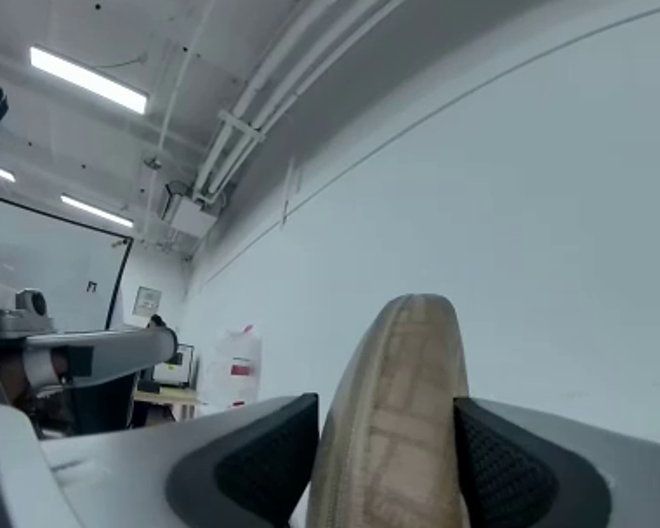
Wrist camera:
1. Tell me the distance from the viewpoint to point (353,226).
Around 44.7 inches.
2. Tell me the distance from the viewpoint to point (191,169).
Around 120.4 inches.
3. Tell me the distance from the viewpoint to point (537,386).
Around 16.6 inches.
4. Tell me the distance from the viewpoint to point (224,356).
Around 56.9 inches.
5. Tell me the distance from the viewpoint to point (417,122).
Around 39.3 inches.
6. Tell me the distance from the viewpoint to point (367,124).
Around 54.5 inches.
